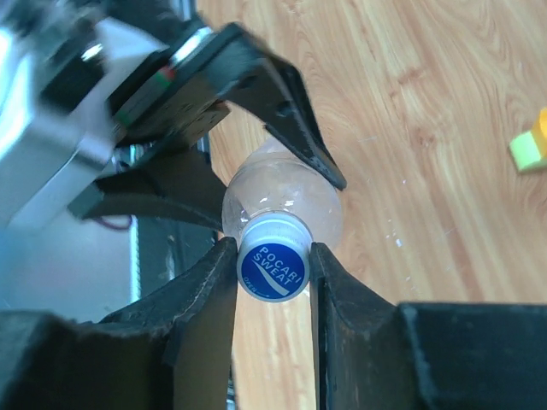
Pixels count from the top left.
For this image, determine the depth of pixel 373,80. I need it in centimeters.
Approximately 46.0 cm

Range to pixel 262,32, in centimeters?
Approximately 56.2 cm

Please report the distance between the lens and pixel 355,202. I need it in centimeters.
Approximately 41.9 cm

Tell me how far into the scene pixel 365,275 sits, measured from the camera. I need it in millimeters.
Approximately 389 mm

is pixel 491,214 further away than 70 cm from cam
No

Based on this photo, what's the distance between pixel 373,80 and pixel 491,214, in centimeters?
Approximately 21.7 cm

